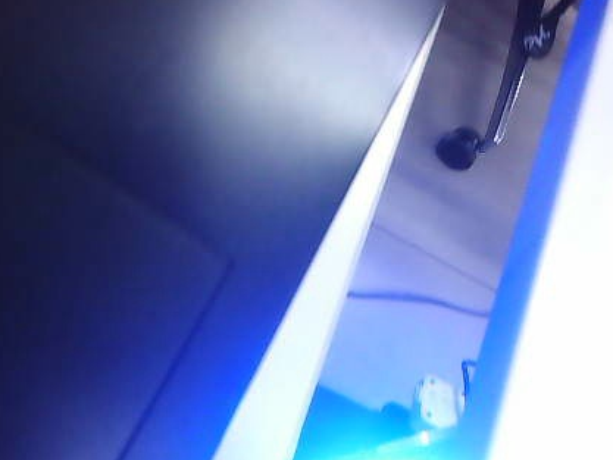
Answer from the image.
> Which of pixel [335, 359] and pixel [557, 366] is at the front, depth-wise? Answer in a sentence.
I'd say pixel [557, 366].
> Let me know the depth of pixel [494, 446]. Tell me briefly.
20.2 cm.
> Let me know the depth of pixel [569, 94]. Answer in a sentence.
The camera is 27.7 cm from pixel [569, 94].
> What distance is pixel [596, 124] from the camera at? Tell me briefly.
25.8 cm from the camera.
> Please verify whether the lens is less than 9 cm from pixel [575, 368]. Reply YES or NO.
NO.
